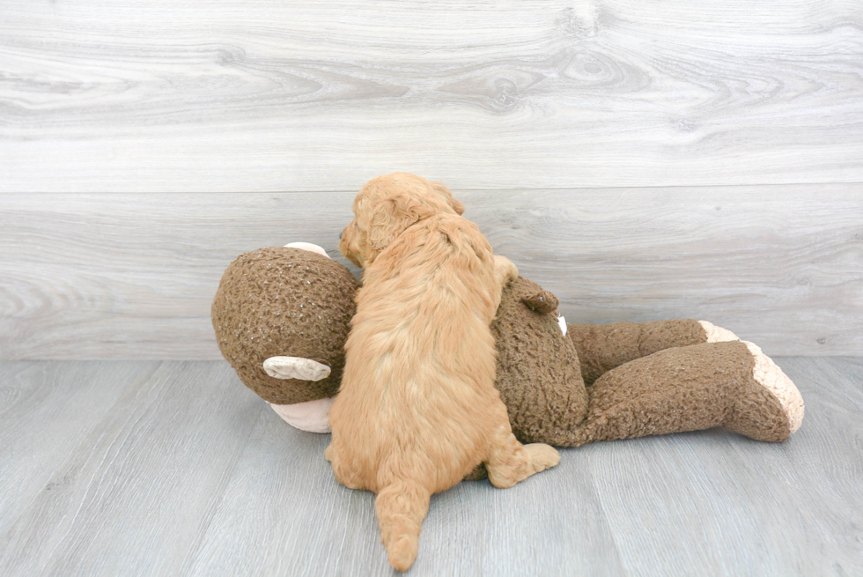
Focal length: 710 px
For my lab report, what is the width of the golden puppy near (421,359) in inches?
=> 5.1 in.
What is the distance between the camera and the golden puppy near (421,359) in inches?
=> 24.6 in.
